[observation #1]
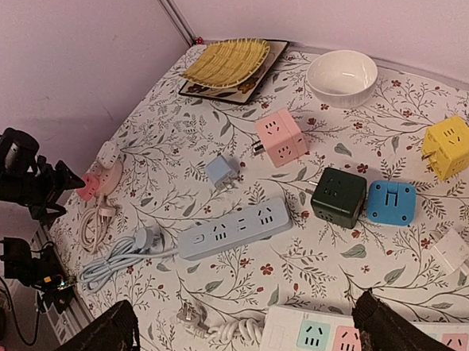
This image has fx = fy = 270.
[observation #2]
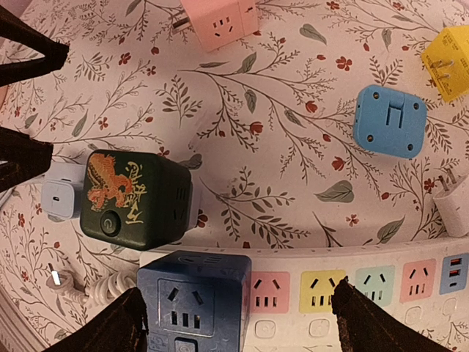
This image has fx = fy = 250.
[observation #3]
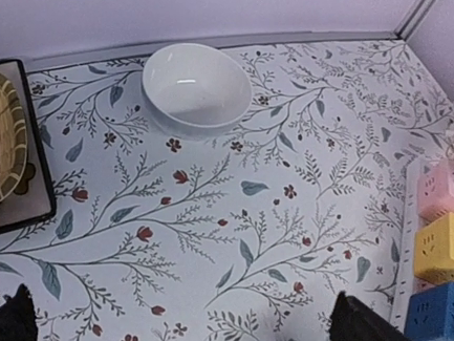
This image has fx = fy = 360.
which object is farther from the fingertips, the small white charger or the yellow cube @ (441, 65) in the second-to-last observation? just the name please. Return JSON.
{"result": "yellow cube"}
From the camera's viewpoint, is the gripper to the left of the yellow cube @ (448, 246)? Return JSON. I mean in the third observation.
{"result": true}
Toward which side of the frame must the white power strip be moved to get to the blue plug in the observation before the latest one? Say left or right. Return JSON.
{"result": "right"}
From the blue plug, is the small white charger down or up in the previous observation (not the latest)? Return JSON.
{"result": "down"}
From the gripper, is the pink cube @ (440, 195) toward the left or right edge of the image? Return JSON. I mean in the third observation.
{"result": "right"}
